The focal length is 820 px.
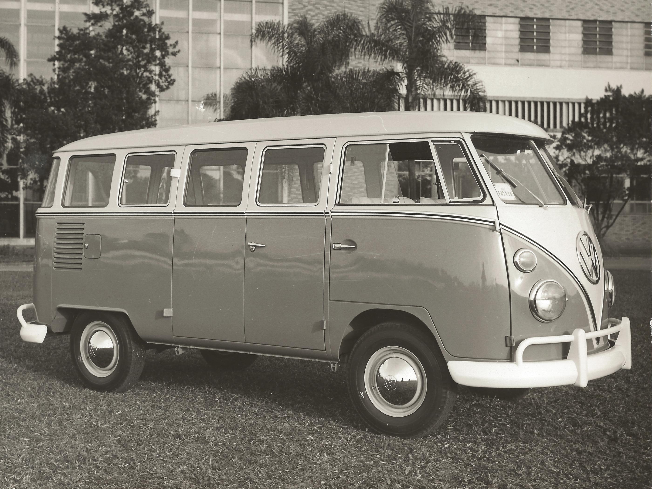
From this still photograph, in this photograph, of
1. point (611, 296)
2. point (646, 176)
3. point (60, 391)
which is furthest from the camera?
point (646, 176)

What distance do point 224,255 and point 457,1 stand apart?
108 ft

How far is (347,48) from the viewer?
23.9 m

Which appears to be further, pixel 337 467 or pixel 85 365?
pixel 85 365

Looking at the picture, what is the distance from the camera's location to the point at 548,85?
1484 inches

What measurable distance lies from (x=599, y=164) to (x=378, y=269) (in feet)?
86.8

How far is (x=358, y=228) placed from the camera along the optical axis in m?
6.30

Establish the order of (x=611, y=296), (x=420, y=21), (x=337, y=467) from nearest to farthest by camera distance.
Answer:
1. (x=337, y=467)
2. (x=611, y=296)
3. (x=420, y=21)

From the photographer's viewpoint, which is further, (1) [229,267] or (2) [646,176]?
(2) [646,176]

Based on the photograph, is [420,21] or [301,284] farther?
[420,21]

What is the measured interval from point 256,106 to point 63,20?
46.1ft

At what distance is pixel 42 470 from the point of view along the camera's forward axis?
5.40 m

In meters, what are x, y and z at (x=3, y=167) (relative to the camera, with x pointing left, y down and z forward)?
(13.65, -3.26, 34.81)

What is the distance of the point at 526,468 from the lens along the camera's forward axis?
540cm

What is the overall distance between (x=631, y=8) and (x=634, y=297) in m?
28.1

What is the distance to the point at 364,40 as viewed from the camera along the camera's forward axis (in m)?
23.7

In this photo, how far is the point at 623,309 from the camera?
45.5 feet

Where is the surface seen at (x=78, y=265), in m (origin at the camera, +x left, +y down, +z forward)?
(2.39, 0.20, 7.95)

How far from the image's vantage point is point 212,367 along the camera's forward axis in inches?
358

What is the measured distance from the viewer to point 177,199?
7.40m

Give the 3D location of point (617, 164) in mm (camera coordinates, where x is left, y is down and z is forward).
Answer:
(-10747, -2939, 30266)

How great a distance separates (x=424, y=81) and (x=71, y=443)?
62.9ft

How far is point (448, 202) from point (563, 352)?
1.35 metres
